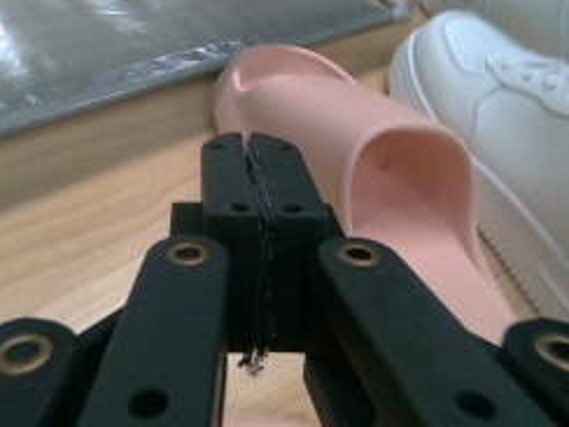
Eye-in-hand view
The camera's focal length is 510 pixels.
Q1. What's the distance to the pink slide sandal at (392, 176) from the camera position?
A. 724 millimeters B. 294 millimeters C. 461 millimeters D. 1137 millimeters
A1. B. 294 millimeters

